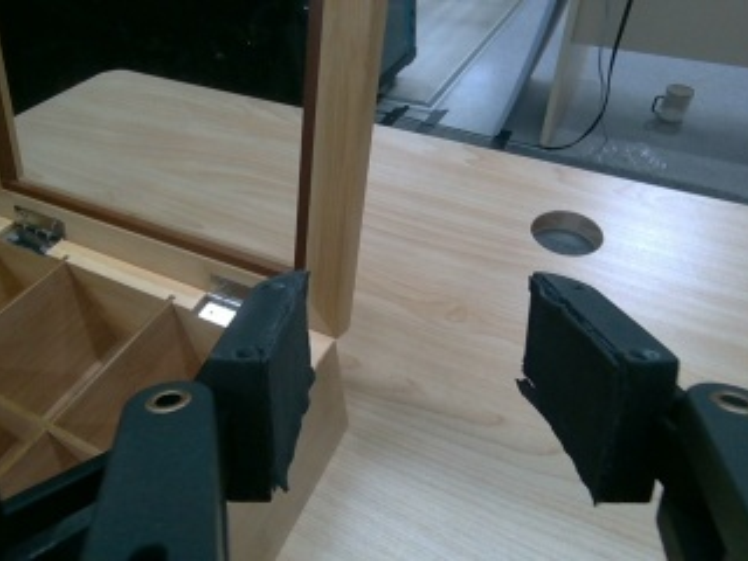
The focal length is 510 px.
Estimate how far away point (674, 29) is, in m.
1.27
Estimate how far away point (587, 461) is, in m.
0.08
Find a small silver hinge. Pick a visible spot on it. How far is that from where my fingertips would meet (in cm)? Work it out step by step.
Where the fingertips would meet: pixel (417, 310), depth: about 11.2 cm
Small silver hinge: pixel (36, 230), depth: about 27.1 cm
Forward = object depth - fingertip depth = 27.1 - 11.2 = 15.9 cm
Right of the fingertips: about -19.2 cm
Down from the fingertips: about -3.3 cm
Total distance = sqrt(forward^2 + right^2 + down^2) = sqrt(15.9^2 + (-19.2)^2 + (-3.3)^2) = 25.1 cm
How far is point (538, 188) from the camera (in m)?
0.40
